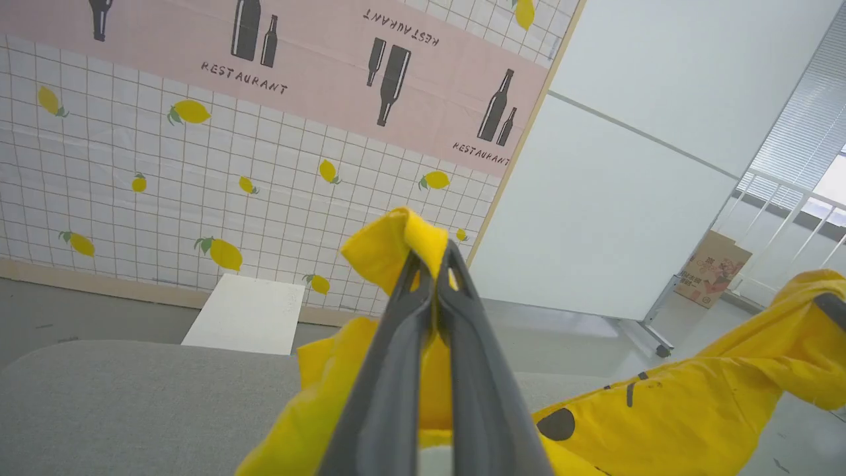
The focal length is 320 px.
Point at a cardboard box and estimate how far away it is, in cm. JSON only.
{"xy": [718, 260], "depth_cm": 204.3}
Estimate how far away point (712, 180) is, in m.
1.29
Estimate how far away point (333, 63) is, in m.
0.72
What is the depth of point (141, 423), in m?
0.32
